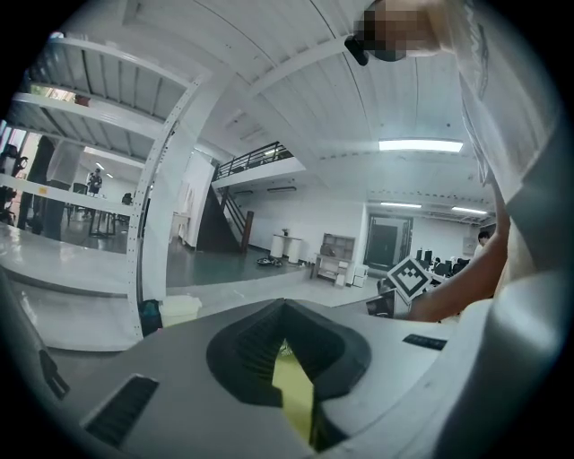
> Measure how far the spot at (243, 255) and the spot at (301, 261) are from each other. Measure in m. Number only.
1.73
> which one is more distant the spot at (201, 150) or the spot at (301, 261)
spot at (201, 150)
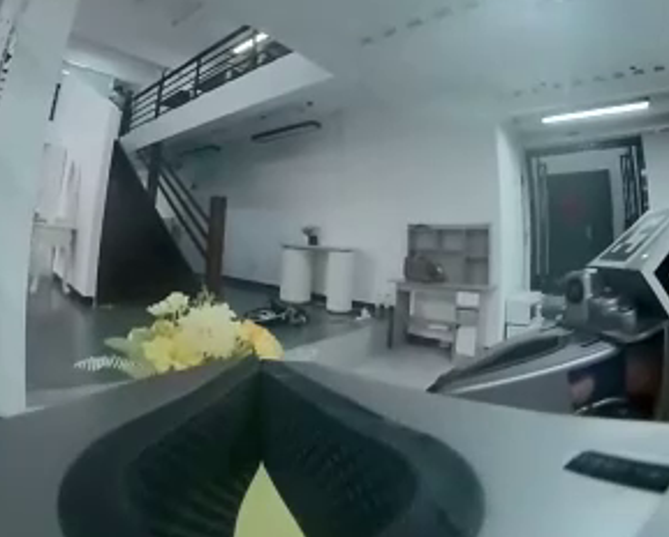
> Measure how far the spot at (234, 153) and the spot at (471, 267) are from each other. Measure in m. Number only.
4.07
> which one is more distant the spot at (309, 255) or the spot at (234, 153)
spot at (234, 153)
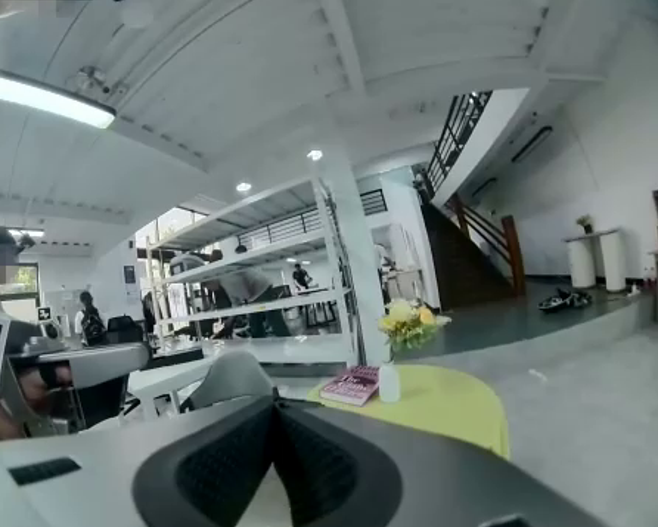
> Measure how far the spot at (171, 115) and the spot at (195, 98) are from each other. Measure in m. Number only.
0.31
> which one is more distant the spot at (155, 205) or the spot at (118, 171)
spot at (155, 205)
